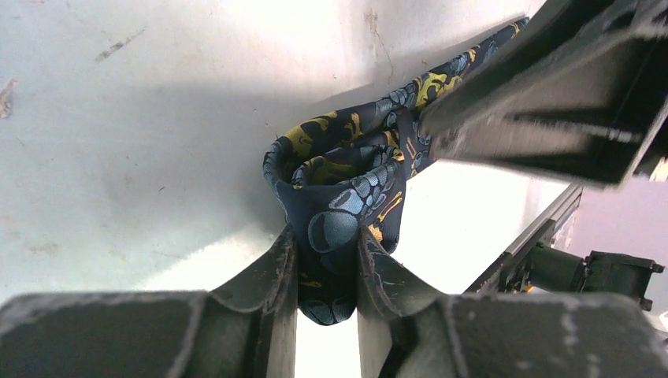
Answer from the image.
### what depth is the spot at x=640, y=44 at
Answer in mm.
125

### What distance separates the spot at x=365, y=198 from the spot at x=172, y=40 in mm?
88

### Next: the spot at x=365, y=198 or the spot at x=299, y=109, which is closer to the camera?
spot at x=365, y=198

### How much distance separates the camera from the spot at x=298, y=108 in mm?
159

